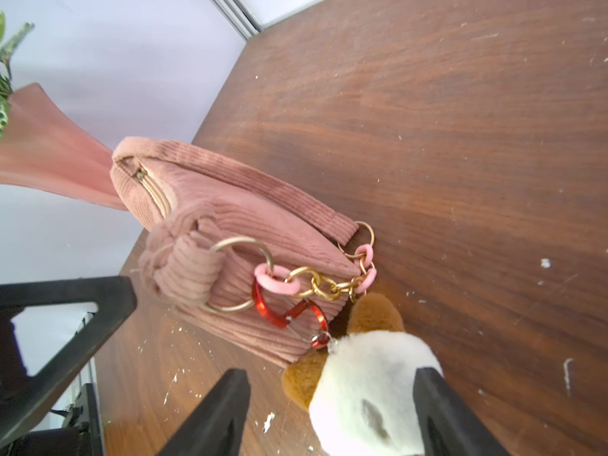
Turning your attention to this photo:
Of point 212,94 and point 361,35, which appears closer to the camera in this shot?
point 361,35

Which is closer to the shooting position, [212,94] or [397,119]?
[397,119]

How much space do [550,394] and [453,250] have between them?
0.079 m

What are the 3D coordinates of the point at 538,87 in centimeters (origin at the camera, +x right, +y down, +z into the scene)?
(16.1, -9.1, 16.4)

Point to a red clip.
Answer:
[289, 312]

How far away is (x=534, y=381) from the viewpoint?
4.53 inches

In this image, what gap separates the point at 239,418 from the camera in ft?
0.288

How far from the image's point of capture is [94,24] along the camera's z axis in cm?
52.4

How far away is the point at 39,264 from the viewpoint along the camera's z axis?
1.769 ft

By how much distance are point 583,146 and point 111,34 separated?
2.458 feet

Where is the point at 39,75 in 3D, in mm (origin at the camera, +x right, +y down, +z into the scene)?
(-475, -256, 498)

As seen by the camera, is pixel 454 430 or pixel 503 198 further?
pixel 503 198

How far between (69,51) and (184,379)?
59.9 centimetres

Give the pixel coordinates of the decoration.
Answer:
(369, 379)

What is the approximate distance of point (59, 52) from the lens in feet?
1.660

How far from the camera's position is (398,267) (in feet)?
0.591

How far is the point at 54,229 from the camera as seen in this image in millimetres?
541

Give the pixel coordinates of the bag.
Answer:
[230,213]

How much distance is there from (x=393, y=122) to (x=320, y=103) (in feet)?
0.433

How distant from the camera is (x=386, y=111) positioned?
0.835 ft
